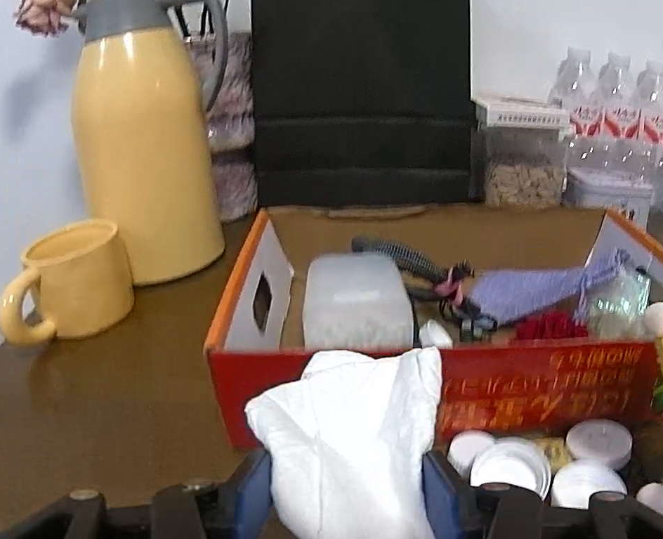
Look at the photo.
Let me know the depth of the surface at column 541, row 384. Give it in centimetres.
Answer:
Depth: 26.6 centimeters.
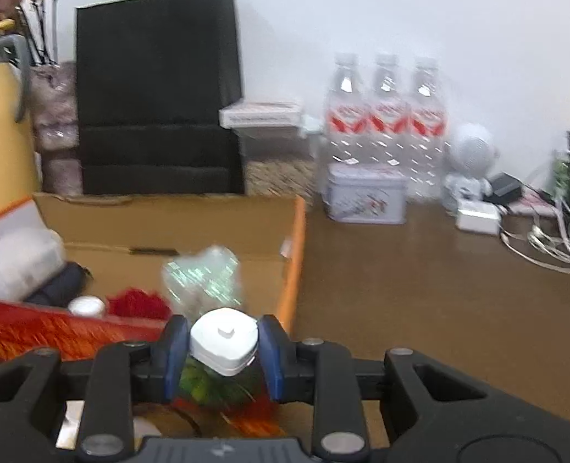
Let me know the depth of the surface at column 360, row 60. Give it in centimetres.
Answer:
Depth: 60.1 centimeters.
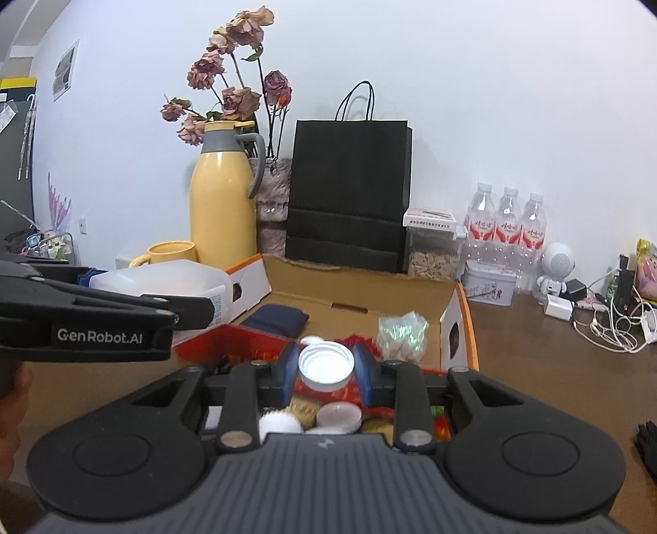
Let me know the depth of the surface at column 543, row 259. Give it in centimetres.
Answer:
Depth: 54.9 centimeters.
